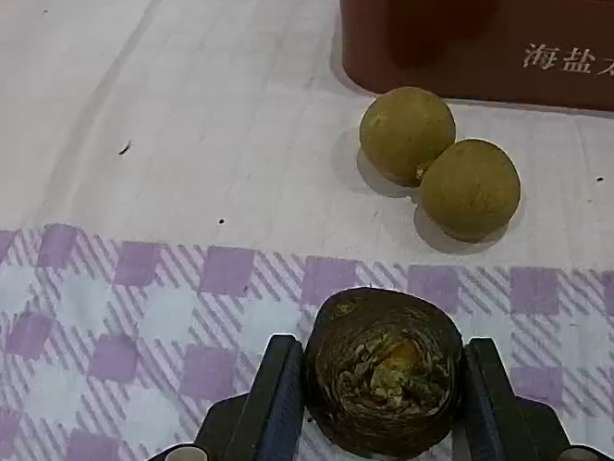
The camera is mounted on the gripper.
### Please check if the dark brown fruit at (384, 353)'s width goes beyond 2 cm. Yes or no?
Yes

